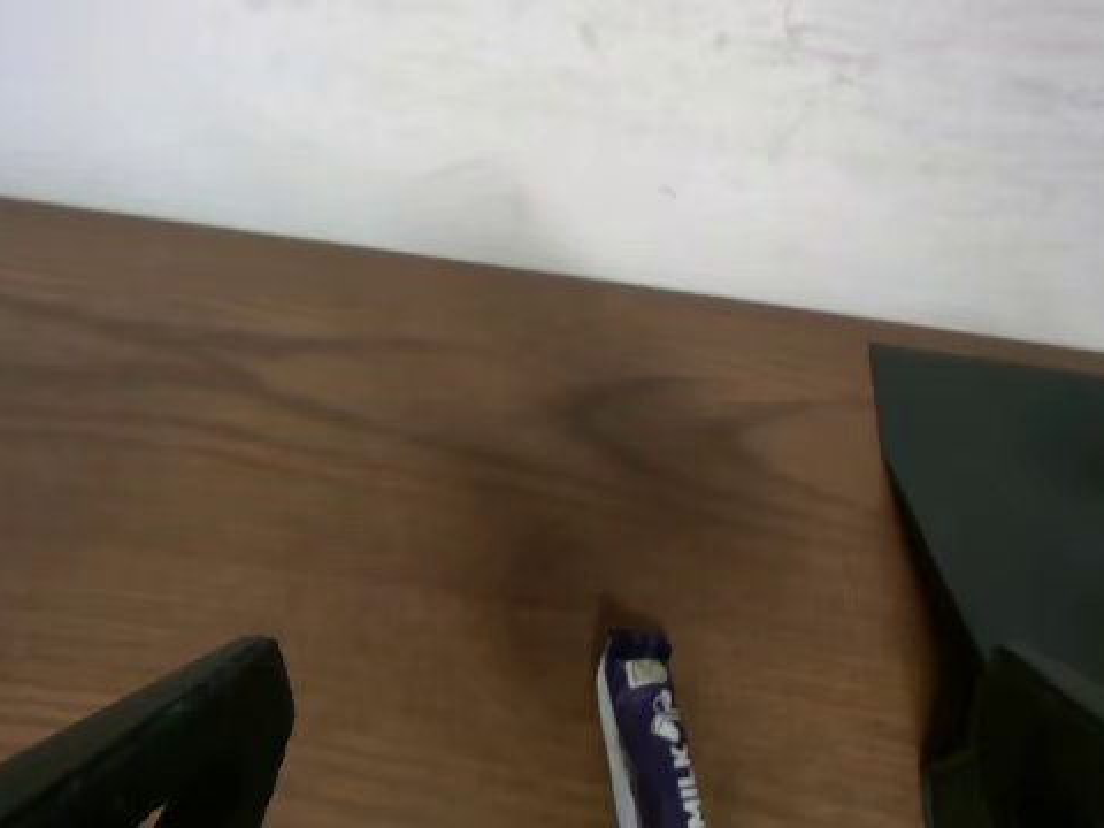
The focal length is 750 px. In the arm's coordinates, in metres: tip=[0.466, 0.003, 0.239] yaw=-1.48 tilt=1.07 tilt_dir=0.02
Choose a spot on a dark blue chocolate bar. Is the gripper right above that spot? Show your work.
Dark blue chocolate bar: at (654, 780)
Going straight down, the gripper lands: below the picture
Gap right in the picture ≈ 0.038 m
Gap up in the picture ≈ 0.024 m
Picture right, in the arm's axes = (cos(yaw), sin(yaw)) = (cos(-1.48), sin(-1.48)) = (0.091, -0.996)
Picture up, in the arm's axes = (-sin(yaw), cos(yaw)) = (0.996, 0.091)
Move = gap right × picture right + gap up × picture up = 0.038 × (0.091, -0.996) + 0.024 × (0.996, 0.091) = (0.027, -0.036) m
New position = tip + move = (0.466, 0.003) + (0.027, -0.036) = (0.493, -0.033) m
Length of the move = √(0.027² + (-0.036)²) = 0.045 m
Lined up (within 0.02 m)? 0.045 ≥ 0.02, so no
